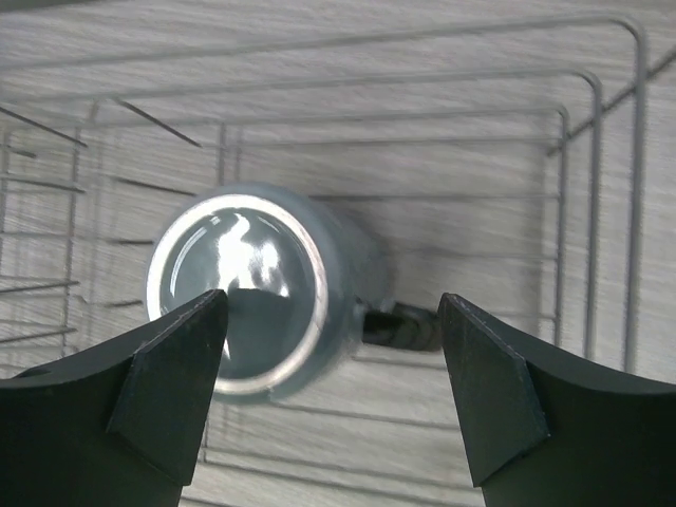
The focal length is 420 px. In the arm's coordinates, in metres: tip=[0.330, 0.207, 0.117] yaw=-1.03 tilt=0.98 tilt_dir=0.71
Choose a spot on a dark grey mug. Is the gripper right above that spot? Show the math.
Dark grey mug: pixel (244, 269)
Going straight down, the gripper lands at: (331, 302)
Error right in the picture ≈ -0.030 m
Error up in the picture ≈ 0.012 m
Picture right, in the arm's axes = (cos(yaw), sin(yaw)) = (cos(-1.03), sin(-1.03)) = (0.515, -0.857)
Picture up, in the arm's axes = (-sin(yaw), cos(yaw)) = (0.857, 0.515)
Move = error right × picture right + error up × picture up = -0.030 × (0.515, -0.857) + 0.012 × (0.857, 0.515) = (-0.005, 0.032) m
Target = tip + move = (0.330, 0.207) + (-0.005, 0.032) = (0.325, 0.239) m
Distance to move = √((-0.005)² + 0.032²) = 0.032 m
Lined up (within 0.02 m)? 0.032 ≥ 0.02, so no
